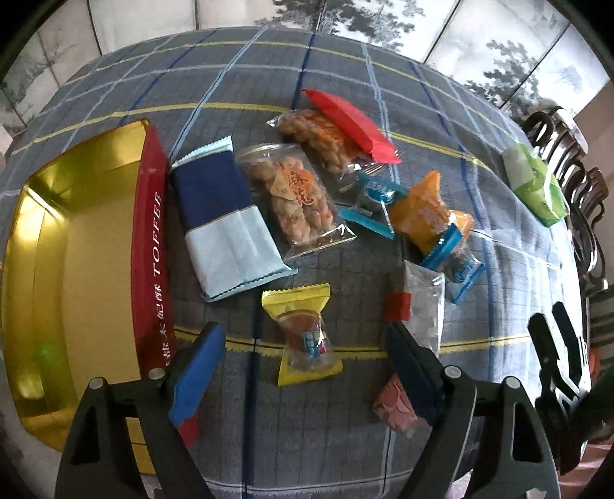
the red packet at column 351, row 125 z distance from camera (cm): 17.4
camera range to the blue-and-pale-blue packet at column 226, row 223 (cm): 14.3
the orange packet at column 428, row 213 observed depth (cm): 15.4
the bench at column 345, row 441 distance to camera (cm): 12.5
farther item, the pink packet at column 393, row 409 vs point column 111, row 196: point column 111, row 196
